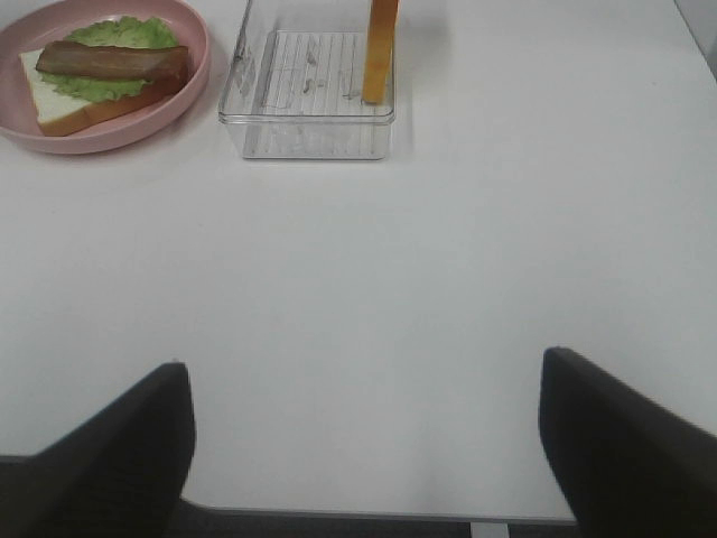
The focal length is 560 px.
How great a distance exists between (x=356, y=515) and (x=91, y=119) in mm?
370

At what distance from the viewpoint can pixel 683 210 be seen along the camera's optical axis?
409mm

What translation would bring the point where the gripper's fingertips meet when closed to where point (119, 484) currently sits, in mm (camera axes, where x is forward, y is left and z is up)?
(-34, 37, -5)

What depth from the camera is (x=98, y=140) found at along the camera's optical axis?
1.434 ft

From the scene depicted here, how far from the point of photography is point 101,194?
433 mm

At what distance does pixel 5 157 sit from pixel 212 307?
9.28 inches

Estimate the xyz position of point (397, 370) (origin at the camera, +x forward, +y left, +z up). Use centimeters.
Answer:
(34.5, -2.4, -7.4)

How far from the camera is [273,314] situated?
36.9 cm

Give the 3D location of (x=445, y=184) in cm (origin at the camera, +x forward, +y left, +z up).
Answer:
(42.9, -6.6, 5.0)

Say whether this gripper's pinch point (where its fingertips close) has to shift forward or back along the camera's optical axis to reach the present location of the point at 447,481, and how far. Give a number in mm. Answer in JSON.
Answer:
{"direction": "forward", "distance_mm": 188}

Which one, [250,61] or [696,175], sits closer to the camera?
[696,175]

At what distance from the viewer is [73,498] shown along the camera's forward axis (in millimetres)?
73

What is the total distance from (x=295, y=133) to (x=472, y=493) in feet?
0.89

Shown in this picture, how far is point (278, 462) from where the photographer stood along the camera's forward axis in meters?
0.32

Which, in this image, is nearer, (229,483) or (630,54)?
(229,483)

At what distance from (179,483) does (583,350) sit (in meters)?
0.30

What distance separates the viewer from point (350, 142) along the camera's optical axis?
1.409 ft

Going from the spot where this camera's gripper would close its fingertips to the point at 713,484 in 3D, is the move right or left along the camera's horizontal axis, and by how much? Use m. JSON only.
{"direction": "right", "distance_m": 0.043}

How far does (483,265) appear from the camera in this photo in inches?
15.22

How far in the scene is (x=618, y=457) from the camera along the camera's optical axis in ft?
0.29

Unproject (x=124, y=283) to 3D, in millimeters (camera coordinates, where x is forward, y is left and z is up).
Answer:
(386, 160, -23)

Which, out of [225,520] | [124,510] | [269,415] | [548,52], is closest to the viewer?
[124,510]

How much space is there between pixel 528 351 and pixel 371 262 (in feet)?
0.39

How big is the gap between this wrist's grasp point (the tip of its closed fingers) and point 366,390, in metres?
0.22

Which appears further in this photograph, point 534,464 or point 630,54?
point 630,54

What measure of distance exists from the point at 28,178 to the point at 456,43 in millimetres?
386

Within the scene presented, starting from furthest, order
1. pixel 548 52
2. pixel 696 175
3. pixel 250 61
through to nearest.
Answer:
pixel 548 52 > pixel 250 61 > pixel 696 175
